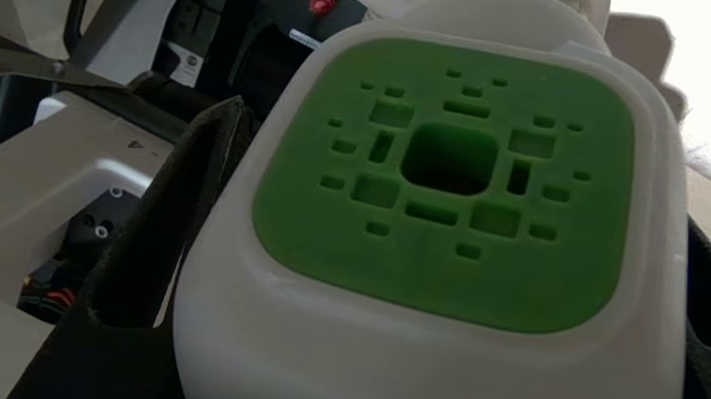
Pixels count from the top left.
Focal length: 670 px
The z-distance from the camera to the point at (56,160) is 355 mm.
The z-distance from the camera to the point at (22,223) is 313 mm.
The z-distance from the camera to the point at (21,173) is 337 mm.
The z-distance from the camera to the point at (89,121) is 395 mm.
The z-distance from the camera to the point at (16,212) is 315 mm.
